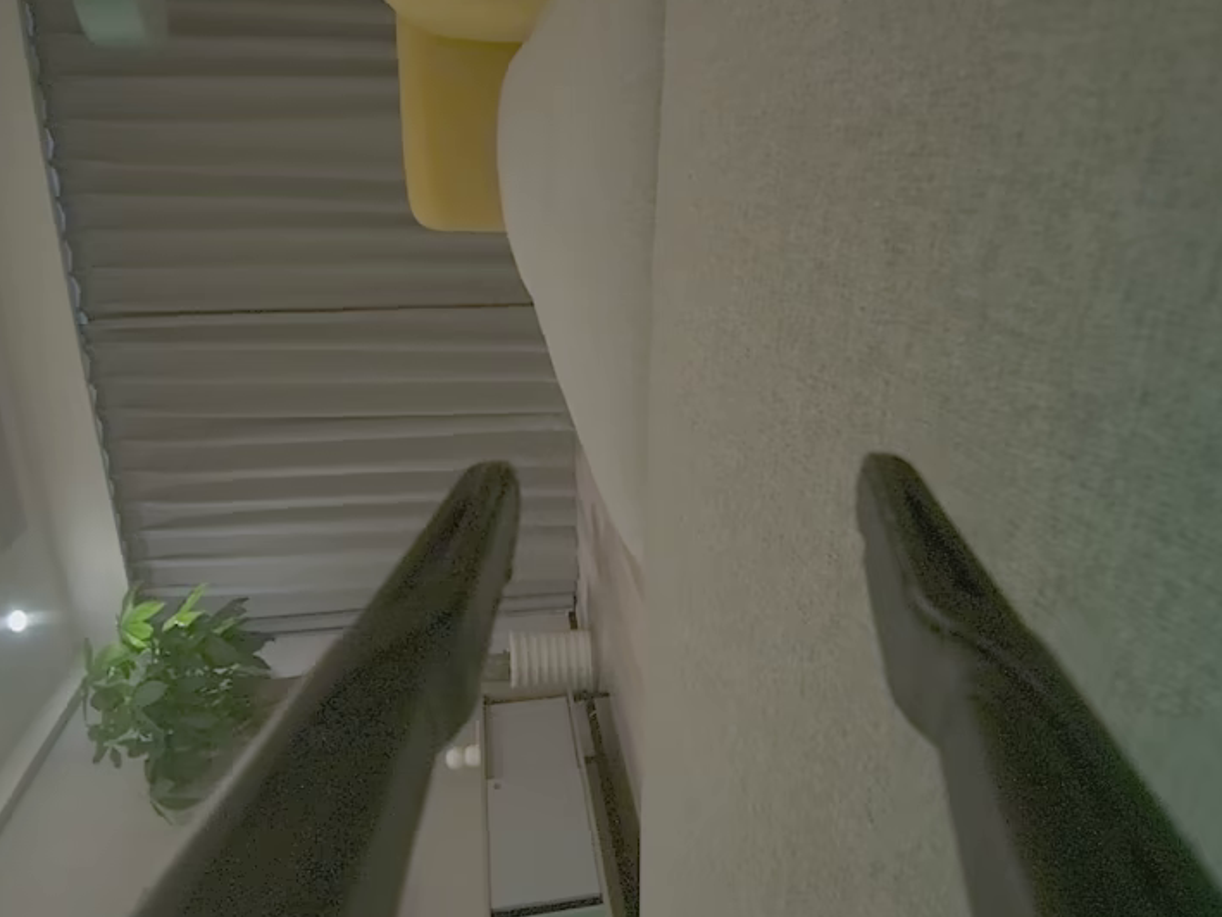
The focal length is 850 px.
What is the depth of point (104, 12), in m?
2.607
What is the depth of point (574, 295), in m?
0.769
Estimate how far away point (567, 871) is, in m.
2.457
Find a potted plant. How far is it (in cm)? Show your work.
Pixel: (168, 693)
Opposite edges: (112, 764), (241, 600)
Apparent size = sqrt((241 - 112)**2 + (764 - 600)**2) = 209 px
True size ~ 78.3 cm
Depth = focal length * true size / apparent size = 850 * 78.3 / 209 = 318.4 cm
